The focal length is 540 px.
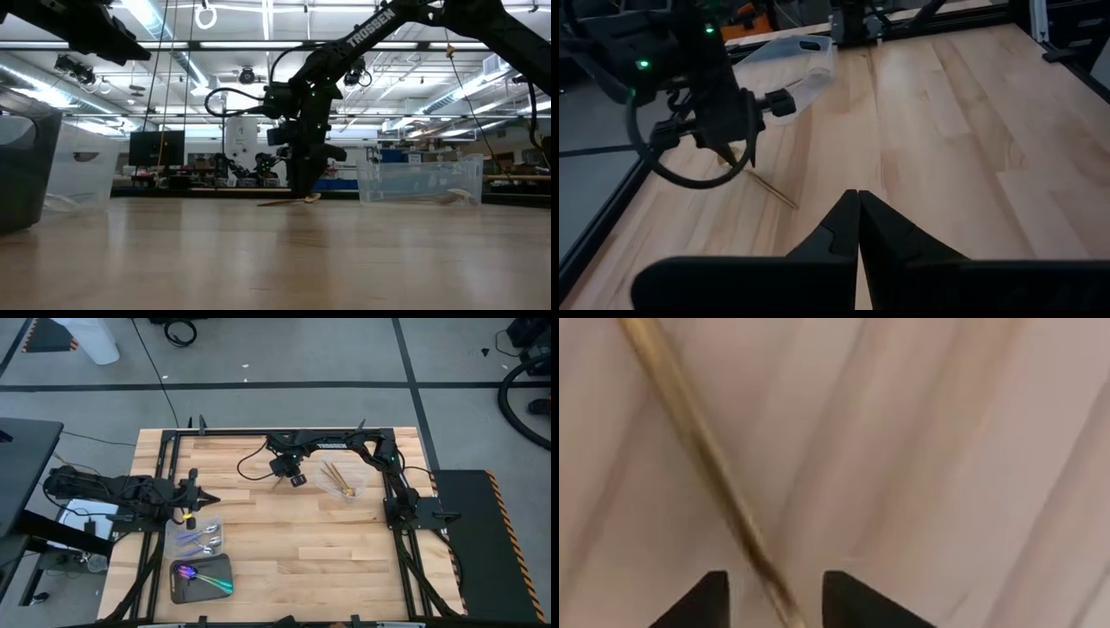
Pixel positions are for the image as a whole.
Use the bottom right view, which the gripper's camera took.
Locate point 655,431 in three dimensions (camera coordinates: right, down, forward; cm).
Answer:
(-4.0, -0.9, 11.6)

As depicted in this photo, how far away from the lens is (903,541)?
136 millimetres

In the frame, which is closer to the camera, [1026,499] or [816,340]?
[816,340]

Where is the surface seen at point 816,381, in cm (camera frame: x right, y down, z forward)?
(-0.5, -2.1, 12.5)

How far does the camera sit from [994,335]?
0.136 metres

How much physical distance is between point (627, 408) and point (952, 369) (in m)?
0.076

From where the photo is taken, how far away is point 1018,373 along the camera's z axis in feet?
0.456

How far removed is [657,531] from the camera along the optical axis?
0.389ft

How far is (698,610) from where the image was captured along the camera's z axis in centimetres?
8.0

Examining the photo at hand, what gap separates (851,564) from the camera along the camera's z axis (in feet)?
0.437

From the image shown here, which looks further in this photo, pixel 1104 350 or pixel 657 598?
pixel 1104 350

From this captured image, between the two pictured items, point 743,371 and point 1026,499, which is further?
point 1026,499

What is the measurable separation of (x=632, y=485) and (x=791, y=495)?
0.037m

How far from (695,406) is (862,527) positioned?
49 millimetres

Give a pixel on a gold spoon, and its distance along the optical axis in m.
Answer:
(679,406), 0.116 m

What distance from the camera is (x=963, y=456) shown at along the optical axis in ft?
0.452

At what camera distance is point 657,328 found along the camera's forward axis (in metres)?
0.113

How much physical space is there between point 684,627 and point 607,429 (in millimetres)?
58
